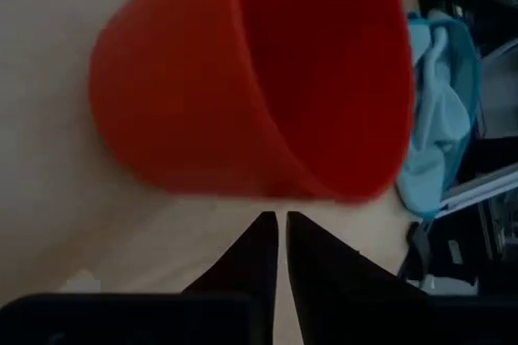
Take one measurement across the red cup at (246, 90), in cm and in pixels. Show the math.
Actual size ≈ 12.2 cm
Edges: (90, 90), (412, 90)
Size in pixels = 412 - 90 = 322 px
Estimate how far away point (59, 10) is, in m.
0.124
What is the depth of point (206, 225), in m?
0.169
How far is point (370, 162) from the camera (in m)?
0.126
